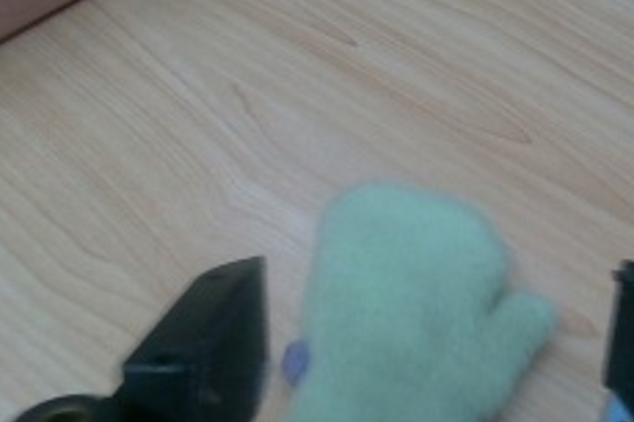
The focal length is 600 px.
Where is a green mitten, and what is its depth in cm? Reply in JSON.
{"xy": [412, 346], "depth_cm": 19.5}
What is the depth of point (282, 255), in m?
0.229
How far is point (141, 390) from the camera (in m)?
0.069
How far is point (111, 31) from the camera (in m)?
0.289
